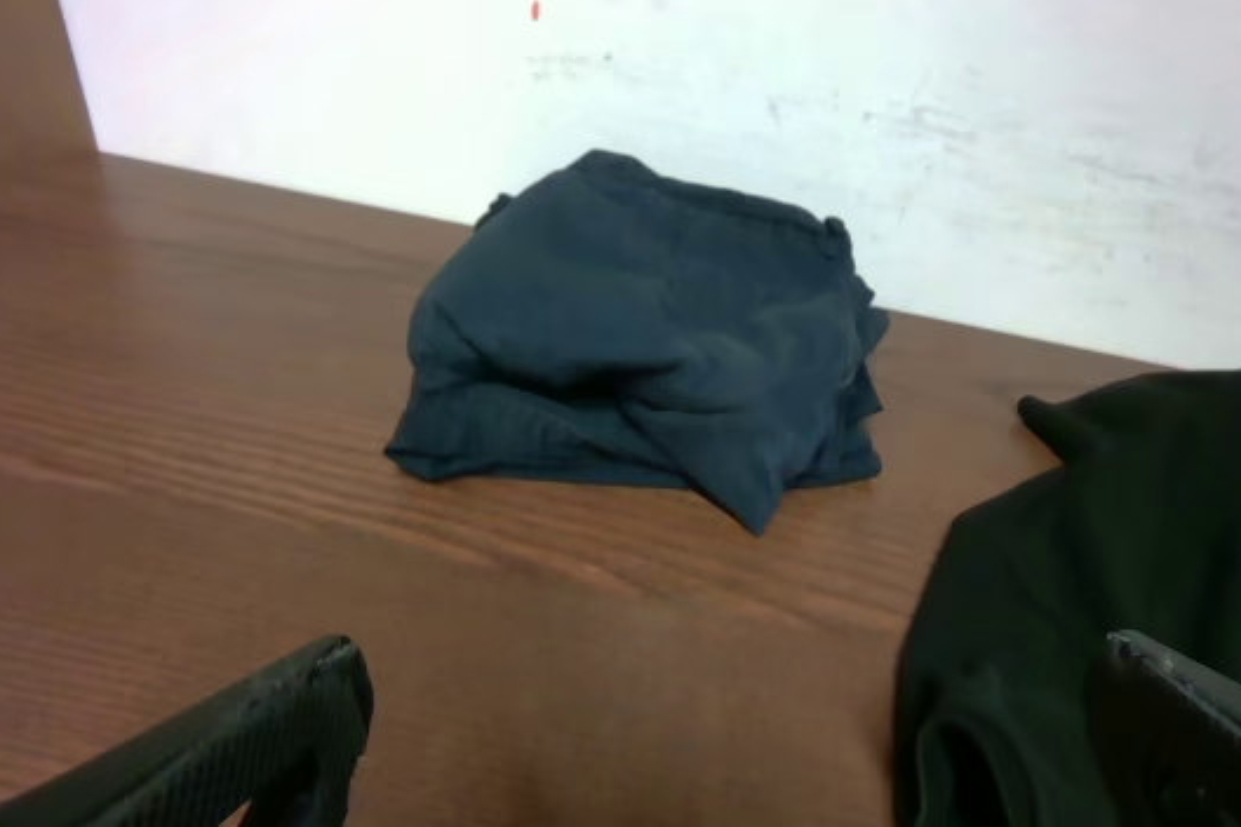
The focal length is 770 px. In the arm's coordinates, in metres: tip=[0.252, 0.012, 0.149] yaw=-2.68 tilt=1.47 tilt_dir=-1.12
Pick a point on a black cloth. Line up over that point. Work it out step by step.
Black cloth: at (649, 325)
Where the gripper would land: below the image
Offset right in the image ~ -0.023 m
Offset up in the image ~ 0.249 m
Image right, in the arm's axes = (cos(yaw), sin(yaw)) = (cos(-2.68), sin(-2.68)) = (-0.895, -0.445)
Image up, in the arm's axes = (-sin(yaw), cos(yaw)) = (0.445, -0.895)
Move = offset right * image right + offset up * image up = -0.023 * (-0.895, -0.445) + 0.249 * (0.445, -0.895) = (0.131, -0.213) m
Target = tip + move = (0.252, 0.012) + (0.131, -0.213) = (0.383, -0.201) m
Distance to move = sqrt(0.131**2 + (-0.213)**2) = 0.250 m
Already lined up (within 0.02 m)? 0.250 >= 0.02, so no
